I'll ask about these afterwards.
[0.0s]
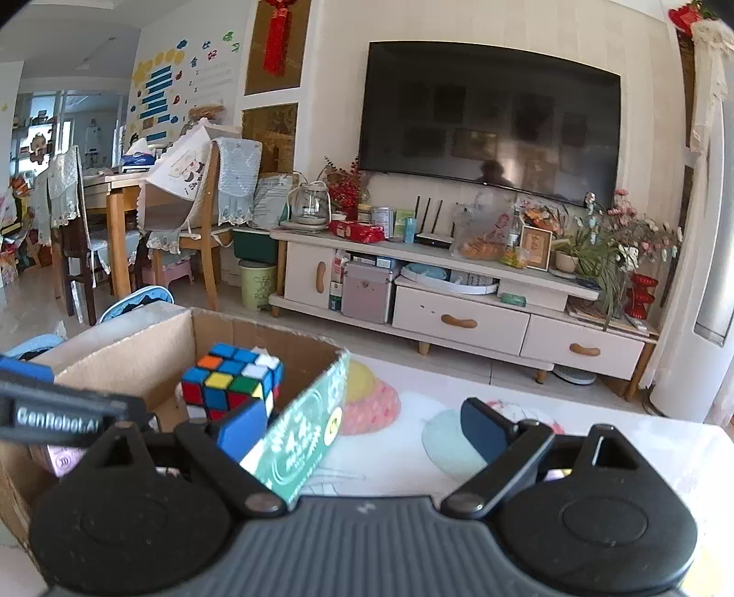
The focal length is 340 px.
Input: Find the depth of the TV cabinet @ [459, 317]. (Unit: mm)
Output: 1255
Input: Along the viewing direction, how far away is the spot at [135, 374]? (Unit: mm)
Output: 289
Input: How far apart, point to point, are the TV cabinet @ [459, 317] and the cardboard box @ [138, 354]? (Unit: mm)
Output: 1128
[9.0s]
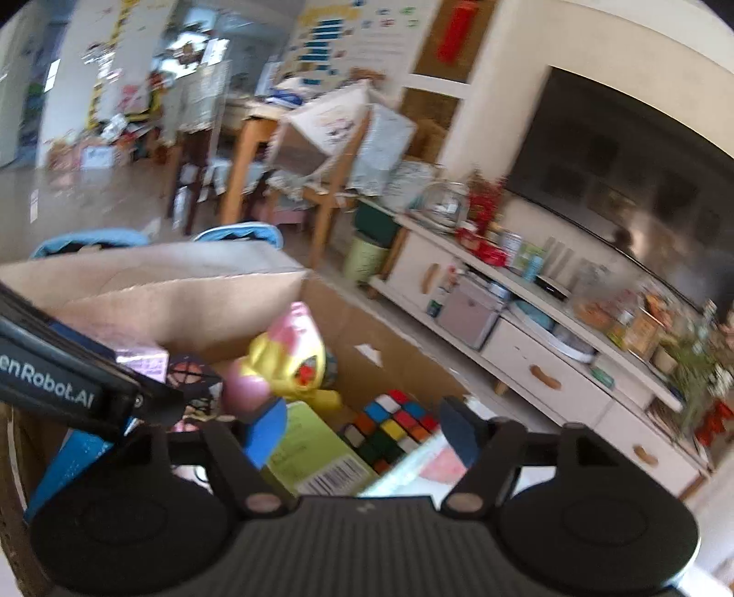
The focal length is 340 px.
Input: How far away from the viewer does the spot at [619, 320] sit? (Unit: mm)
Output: 978
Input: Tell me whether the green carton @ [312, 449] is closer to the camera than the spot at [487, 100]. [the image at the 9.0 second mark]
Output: yep
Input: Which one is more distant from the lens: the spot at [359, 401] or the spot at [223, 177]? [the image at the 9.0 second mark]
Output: spot at [223, 177]
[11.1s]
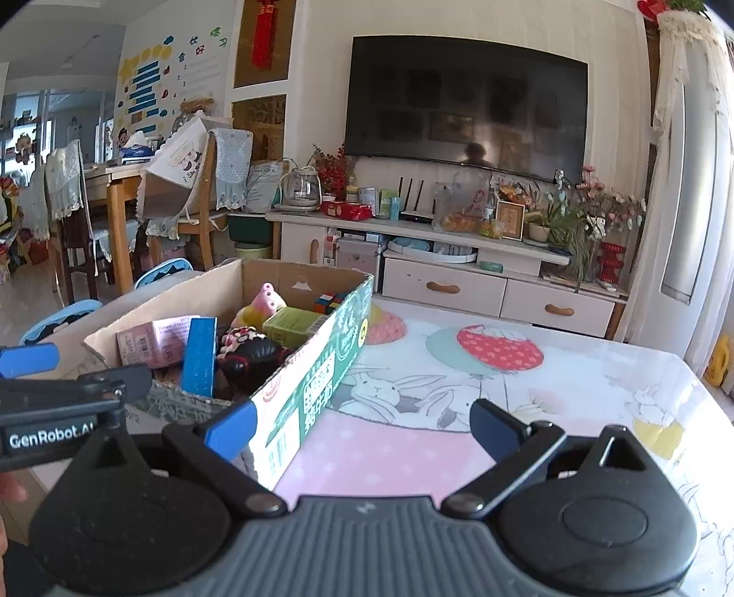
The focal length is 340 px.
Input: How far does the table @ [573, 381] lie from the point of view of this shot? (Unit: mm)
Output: 409
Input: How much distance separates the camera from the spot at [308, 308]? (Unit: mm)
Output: 471
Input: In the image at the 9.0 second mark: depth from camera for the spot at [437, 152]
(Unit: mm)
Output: 1559
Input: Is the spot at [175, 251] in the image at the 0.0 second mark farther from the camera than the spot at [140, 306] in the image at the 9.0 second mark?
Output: yep
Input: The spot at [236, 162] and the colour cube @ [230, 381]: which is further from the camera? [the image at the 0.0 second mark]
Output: spot at [236, 162]
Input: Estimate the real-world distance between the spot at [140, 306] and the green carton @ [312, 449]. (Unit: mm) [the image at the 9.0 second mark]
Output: 164
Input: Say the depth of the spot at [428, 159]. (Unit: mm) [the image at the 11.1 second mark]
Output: 1454
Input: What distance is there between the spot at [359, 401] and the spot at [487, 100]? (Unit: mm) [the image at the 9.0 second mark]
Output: 1625
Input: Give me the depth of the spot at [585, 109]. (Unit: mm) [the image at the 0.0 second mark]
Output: 1001
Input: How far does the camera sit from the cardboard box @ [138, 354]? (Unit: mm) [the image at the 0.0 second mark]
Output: 290
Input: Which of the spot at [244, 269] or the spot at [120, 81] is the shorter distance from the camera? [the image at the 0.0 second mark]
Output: spot at [244, 269]
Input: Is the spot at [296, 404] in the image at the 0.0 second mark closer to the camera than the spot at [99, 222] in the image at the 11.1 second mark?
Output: yep
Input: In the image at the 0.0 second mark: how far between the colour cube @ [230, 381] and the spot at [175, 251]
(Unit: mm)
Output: 1571
